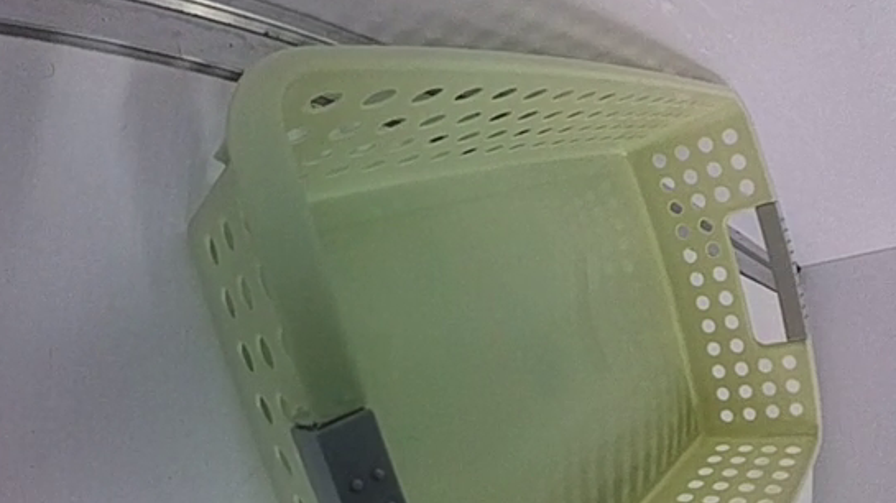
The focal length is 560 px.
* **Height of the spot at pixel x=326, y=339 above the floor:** 8.0cm
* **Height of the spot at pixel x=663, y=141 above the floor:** 3.4cm
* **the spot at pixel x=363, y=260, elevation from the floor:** 0.0cm
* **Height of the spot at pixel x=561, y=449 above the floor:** 0.0cm
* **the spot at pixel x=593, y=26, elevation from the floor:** 5.4cm
